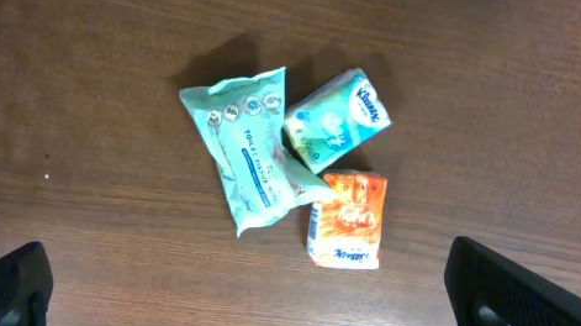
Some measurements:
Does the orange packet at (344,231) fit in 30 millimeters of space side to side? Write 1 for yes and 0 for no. 0
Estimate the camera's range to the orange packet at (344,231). 312 millimeters
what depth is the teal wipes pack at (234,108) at 293 millimeters
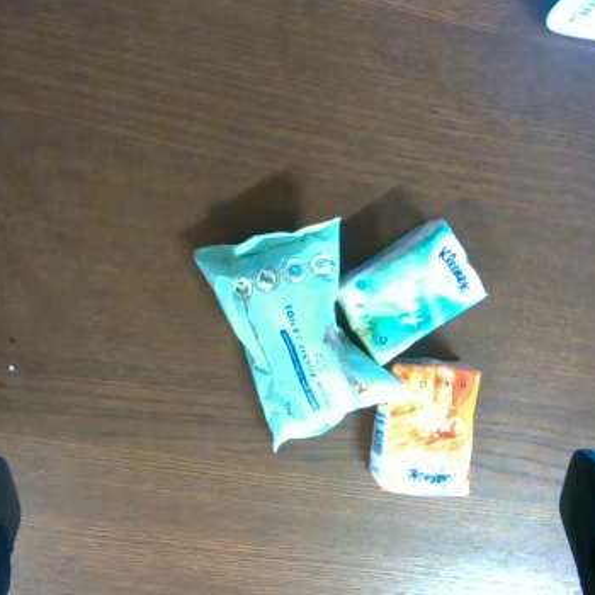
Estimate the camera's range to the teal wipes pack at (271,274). 293 millimeters
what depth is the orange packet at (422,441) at 312 millimeters
